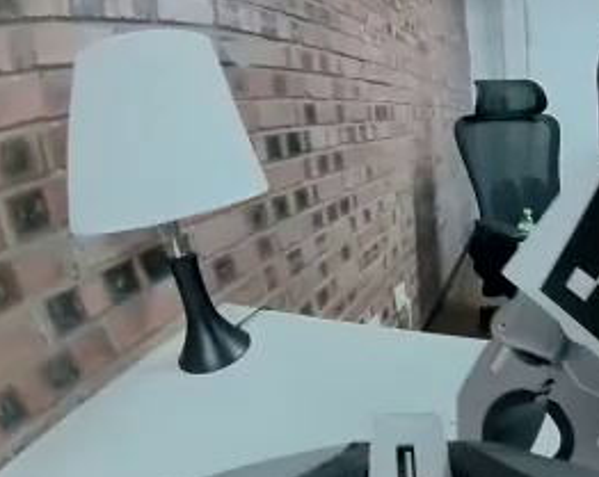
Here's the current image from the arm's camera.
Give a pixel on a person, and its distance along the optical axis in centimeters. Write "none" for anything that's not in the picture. none
Do you see a white shade anywhere? (Y/N) Y
